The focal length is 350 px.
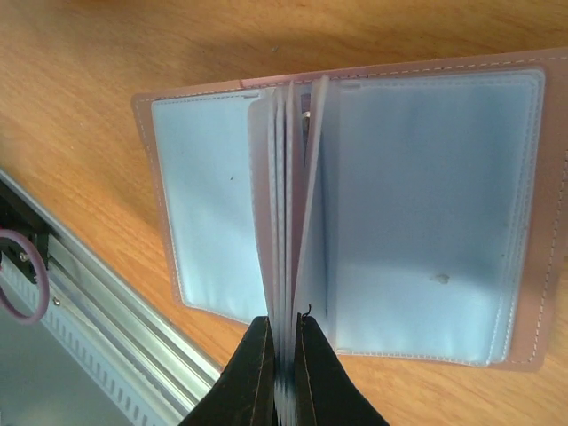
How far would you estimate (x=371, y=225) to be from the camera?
11.3 cm

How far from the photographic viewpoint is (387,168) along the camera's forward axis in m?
0.107

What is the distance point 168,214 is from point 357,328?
0.088 meters

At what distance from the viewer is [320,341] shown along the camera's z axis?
0.245 ft

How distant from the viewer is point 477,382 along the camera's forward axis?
5.50 inches

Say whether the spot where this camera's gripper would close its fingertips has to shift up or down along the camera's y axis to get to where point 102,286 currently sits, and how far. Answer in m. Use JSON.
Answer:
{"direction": "down", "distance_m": 0.028}

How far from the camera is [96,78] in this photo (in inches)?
8.81

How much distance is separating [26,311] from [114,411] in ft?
0.521

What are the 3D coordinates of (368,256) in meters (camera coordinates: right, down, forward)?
(0.029, 0.015, 0.116)

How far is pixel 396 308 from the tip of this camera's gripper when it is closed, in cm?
4.6

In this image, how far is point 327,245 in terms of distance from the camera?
0.118m

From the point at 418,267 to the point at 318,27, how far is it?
0.101 meters

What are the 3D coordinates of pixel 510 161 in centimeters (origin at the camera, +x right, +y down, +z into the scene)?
(6.7, -1.4, 10.1)

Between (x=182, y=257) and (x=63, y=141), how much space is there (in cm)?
18.4

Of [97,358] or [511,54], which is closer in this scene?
[511,54]

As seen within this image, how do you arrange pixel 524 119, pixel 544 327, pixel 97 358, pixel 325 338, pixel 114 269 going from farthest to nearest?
pixel 97 358
pixel 114 269
pixel 544 327
pixel 524 119
pixel 325 338

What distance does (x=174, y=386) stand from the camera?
0.851 ft

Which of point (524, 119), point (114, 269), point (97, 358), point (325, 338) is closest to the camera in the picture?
point (325, 338)

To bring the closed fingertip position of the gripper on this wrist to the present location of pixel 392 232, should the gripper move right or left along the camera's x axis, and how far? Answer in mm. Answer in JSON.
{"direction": "right", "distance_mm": 35}

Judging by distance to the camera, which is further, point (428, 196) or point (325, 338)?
point (428, 196)

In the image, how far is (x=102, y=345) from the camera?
30.4 centimetres

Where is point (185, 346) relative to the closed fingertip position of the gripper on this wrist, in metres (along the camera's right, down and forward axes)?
(-0.067, 0.060, 0.144)

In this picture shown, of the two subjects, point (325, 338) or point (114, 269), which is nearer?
point (325, 338)

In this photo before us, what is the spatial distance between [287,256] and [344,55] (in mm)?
96

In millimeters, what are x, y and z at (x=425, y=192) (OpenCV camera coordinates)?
(44, -6, 106)

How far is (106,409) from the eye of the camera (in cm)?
33.1
